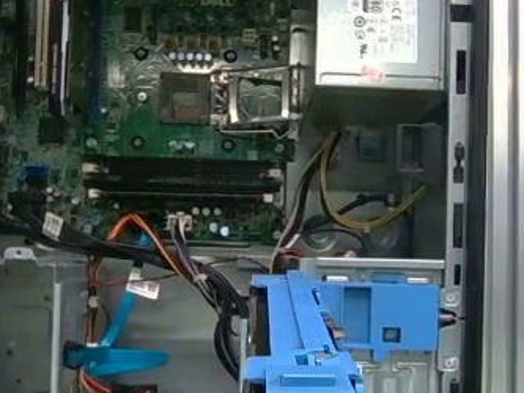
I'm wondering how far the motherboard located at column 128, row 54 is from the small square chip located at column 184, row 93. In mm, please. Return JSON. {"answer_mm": 58}
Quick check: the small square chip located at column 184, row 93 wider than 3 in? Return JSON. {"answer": false}
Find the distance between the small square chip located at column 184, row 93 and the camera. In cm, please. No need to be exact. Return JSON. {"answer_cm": 52}
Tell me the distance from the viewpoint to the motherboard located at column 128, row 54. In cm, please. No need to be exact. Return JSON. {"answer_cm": 52}
